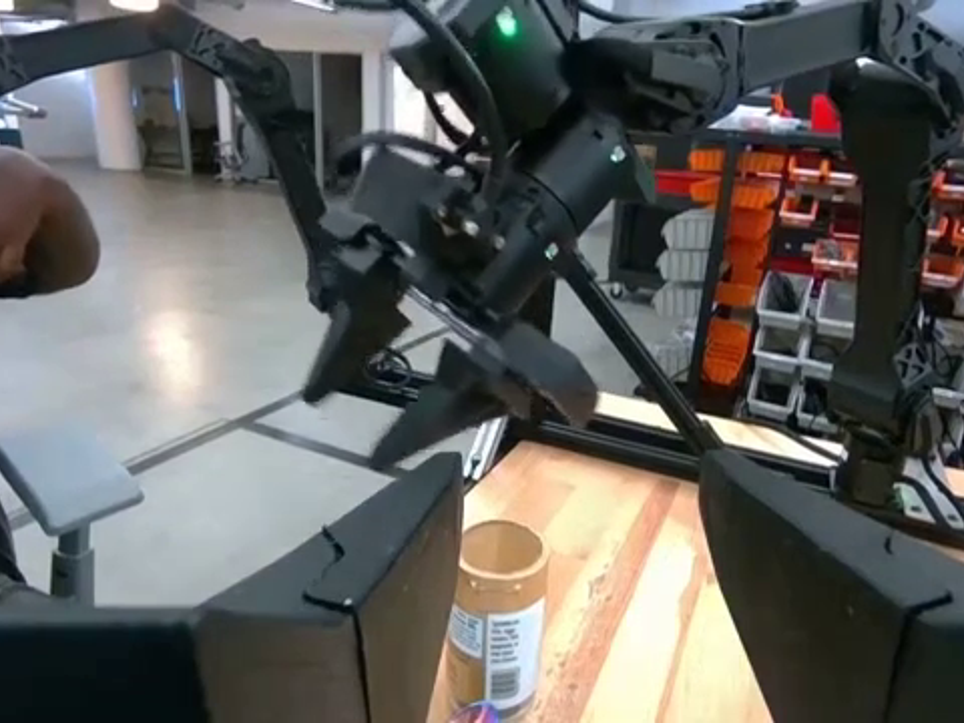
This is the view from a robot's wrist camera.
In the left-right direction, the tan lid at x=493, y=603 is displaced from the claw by 1 inch left.
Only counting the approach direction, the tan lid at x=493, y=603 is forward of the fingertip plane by 8 inches.
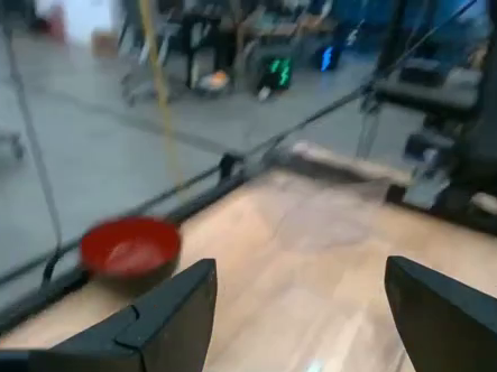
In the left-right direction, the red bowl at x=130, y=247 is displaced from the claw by 7 inches left.
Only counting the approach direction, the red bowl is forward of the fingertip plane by 12 inches.
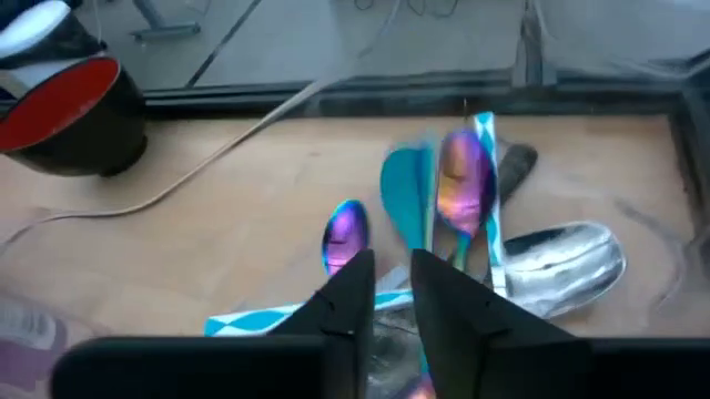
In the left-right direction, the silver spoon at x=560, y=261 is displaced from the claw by 3 inches right.
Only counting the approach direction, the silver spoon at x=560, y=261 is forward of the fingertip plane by 2 inches.
